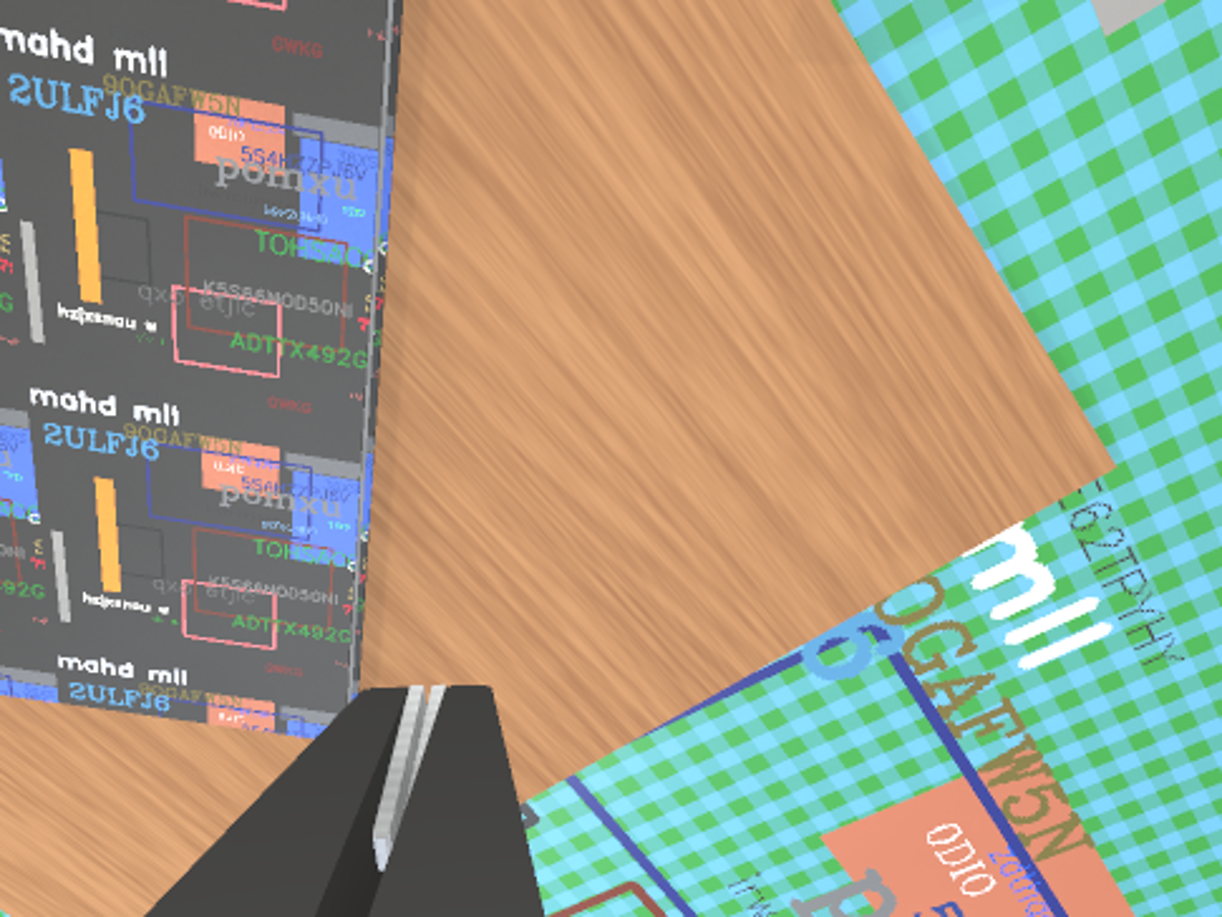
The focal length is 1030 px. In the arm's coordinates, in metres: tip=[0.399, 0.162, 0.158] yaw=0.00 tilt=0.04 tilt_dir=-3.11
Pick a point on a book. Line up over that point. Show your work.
Book: pixel (6, 250)
Going straight down, the gripper lands at: (521, 373)
Error right in the image ≈ -0.093 m
Error up in the image ≈ 0.031 m
Image right, in the arm's axes = (cos(yaw), sin(yaw)) = (cos(0.00), sin(0.00)) = (1.000, 0.000)
Image up, in the arm's axes = (-sin(yaw), cos(yaw)) = (0.000, 1.000)
Move = error right × image right + error up × image up = -0.093 × (1.000, 0.000) + 0.031 × (0.000, 1.000) = (-0.093, 0.031) m
Target = tip + move = (0.399, 0.162) + (-0.093, 0.031) = (0.306, 0.193) m
Length of the move = √((-0.093)² + 0.031²) = 0.098 m
Lined up to begin with (within 0.02 m)? 0.098 ≥ 0.02, so no
